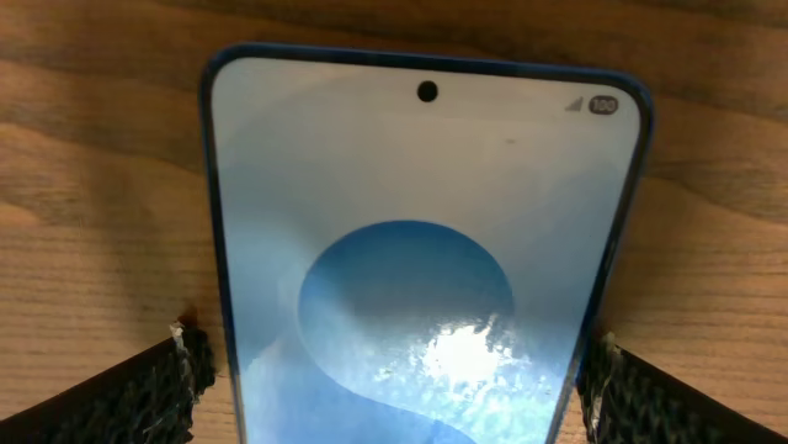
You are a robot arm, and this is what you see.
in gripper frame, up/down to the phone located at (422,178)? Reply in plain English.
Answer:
The phone is 4.8 centimeters up.
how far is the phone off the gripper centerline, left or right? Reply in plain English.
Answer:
0.5 centimeters right, more or less.
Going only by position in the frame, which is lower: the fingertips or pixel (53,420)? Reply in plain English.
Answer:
In the frame, pixel (53,420) appears lower than the fingertips.
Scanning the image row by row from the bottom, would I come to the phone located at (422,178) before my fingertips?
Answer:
No.
